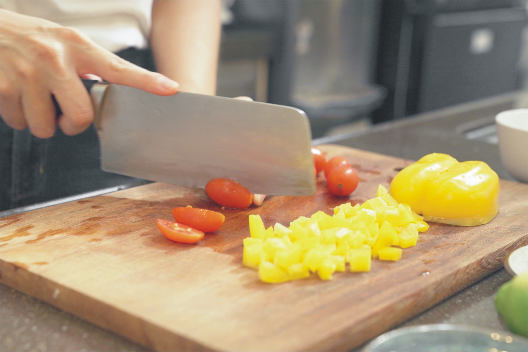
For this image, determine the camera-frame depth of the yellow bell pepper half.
23.9 in
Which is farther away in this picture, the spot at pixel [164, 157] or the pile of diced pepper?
the spot at pixel [164, 157]
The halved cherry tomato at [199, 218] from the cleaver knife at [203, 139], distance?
3.4 in
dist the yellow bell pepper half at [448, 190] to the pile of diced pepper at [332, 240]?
4.7 in
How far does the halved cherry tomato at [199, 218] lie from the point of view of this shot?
23.1 in
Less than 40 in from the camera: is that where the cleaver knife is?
yes
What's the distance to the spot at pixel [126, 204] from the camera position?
25.4 in
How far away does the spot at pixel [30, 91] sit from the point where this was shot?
25.1 in
